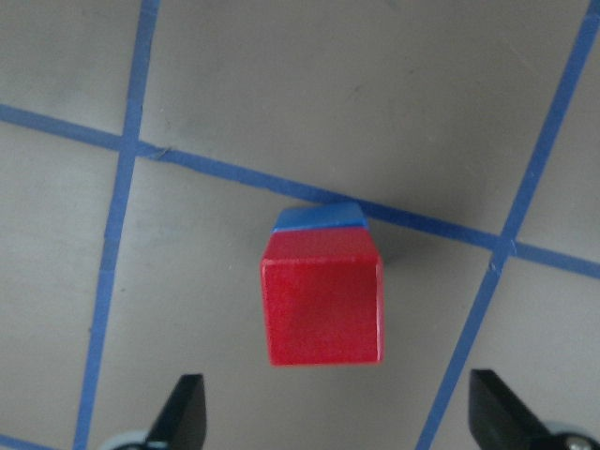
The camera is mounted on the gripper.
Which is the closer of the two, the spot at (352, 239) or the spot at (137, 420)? the spot at (352, 239)
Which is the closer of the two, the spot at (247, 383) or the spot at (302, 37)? the spot at (302, 37)
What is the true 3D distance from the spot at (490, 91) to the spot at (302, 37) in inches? 4 inches
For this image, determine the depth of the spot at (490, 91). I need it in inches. 10 inches
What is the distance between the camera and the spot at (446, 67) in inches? 10 inches
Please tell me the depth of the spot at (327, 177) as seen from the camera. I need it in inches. 10 inches
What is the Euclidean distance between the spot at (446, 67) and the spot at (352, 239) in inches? 5 inches
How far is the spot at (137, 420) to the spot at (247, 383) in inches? 3 inches
